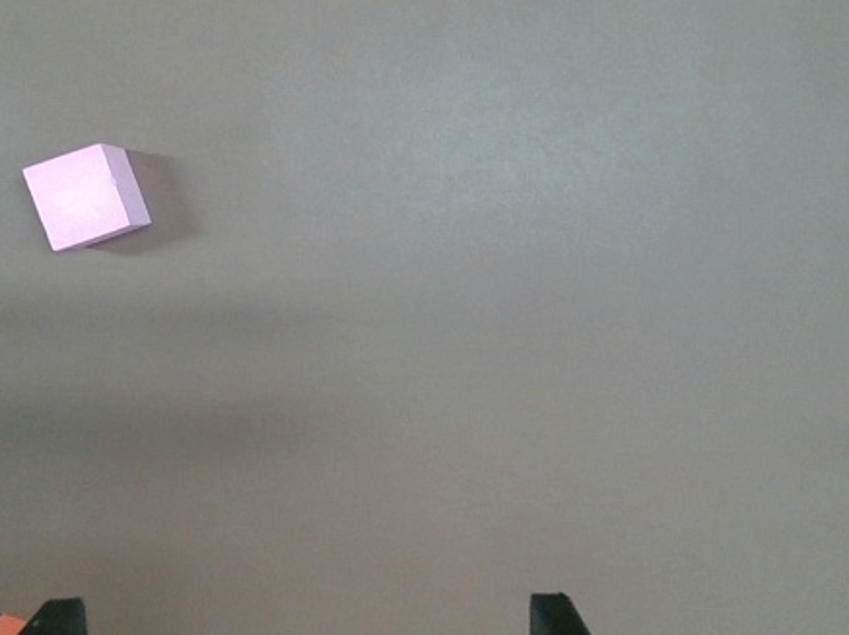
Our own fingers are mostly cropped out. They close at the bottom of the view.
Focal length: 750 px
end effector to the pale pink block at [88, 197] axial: 15.1 inches
